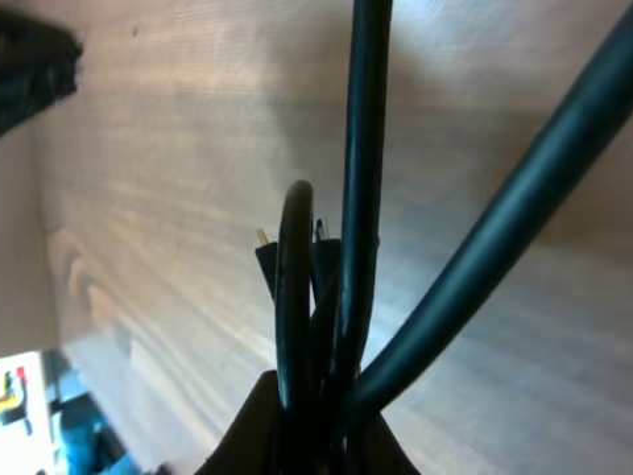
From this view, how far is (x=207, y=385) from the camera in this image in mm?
315

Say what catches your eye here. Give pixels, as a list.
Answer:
- cables [363, 158]

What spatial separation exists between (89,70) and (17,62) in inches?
11.30

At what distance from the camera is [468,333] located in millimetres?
151

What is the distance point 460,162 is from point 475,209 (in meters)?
0.016

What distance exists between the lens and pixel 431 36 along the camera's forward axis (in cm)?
14.3

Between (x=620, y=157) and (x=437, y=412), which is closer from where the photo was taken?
(x=620, y=157)

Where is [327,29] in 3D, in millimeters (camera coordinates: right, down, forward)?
(5, -86, 176)

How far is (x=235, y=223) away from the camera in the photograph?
0.821 ft

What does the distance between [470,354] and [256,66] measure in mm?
165

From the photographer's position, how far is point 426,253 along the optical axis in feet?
0.521

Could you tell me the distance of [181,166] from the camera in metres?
0.289

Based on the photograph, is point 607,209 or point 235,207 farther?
point 235,207

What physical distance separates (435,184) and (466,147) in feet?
0.055

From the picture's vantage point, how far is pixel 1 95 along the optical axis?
0.493 feet

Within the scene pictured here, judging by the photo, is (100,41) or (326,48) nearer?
(326,48)

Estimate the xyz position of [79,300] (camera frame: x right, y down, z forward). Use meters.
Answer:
(-0.311, 0.082, 0.557)

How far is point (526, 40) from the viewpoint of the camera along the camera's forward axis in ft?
0.401
